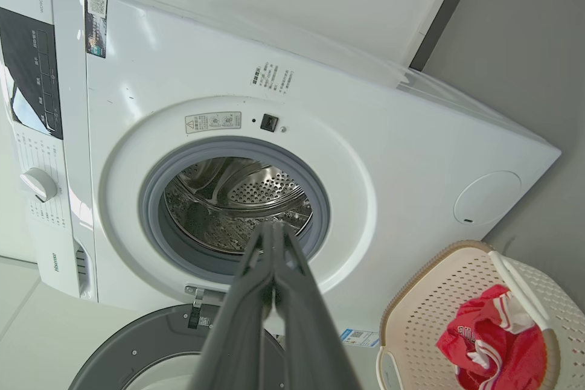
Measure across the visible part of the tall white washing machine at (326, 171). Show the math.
Actual span ≈ 87.2 cm
Edge pixels: (30, 220), (540, 137)
Apparent span = √((540 - 30)² + (220 - 137)²) = 517 px
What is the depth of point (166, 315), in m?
0.612
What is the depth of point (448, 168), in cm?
46.1
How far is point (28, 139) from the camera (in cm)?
43.8
